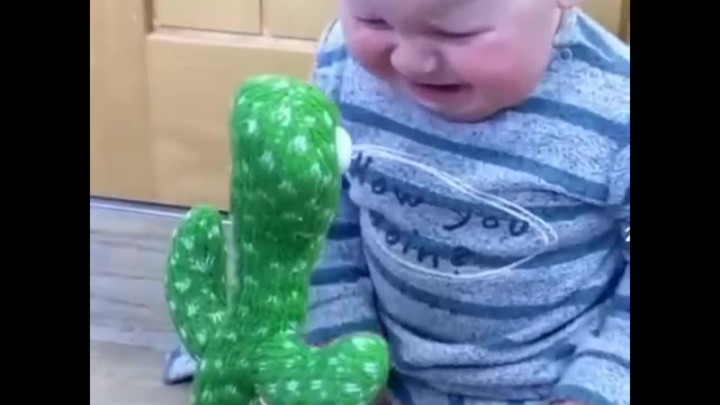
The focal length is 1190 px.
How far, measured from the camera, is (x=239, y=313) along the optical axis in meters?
0.72

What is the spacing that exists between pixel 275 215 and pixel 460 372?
0.24 m

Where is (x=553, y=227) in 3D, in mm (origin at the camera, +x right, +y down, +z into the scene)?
(132, 17, 813)

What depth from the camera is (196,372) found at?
0.75 m

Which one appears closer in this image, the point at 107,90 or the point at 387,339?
the point at 387,339

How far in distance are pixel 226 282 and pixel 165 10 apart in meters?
0.56

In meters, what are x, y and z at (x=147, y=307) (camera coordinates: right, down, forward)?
(-0.21, 0.11, 1.19)

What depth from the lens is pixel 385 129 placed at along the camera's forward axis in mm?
835

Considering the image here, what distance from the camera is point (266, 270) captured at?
0.71 m

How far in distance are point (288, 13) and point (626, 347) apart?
1.79ft

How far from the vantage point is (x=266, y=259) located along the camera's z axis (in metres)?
0.71

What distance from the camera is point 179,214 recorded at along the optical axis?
1.33 metres

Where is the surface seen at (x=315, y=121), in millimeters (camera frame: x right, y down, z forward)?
(-26, -47, 686)

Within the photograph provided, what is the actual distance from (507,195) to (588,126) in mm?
71

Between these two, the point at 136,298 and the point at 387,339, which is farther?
the point at 136,298

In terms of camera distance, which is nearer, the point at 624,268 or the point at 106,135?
the point at 624,268

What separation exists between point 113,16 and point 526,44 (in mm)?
628

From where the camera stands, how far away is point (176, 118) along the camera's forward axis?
1.28 meters

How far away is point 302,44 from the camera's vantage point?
1.22 meters

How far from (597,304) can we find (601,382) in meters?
0.06

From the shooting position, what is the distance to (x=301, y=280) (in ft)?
2.35
